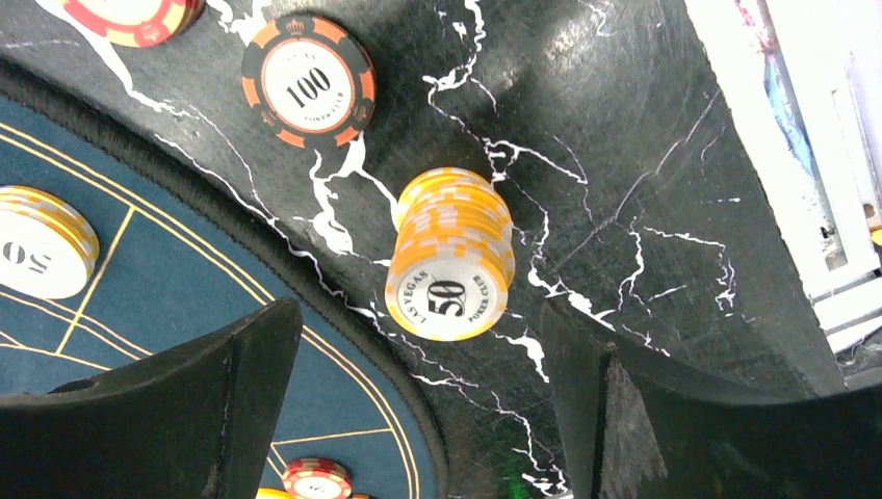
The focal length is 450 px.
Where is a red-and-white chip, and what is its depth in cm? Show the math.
Location: (316, 477)
Edges: (283, 478), (348, 478)
Size in pixels = 348 - 283 = 65 px
Physical size: about 4.0 cm
Distance = focal length * physical size / size in pixels = 450 * 4.0 / 65 = 27.7 cm
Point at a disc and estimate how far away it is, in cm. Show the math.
Location: (307, 68)
Edges: (242, 81), (374, 81)
Size in pixels = 374 - 242 = 132 px
Physical size: about 4.0 cm
Distance = focal length * physical size / size in pixels = 450 * 4.0 / 132 = 13.6 cm
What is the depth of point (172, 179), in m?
0.158
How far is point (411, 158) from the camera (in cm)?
15.9
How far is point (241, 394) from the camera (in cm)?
10.4
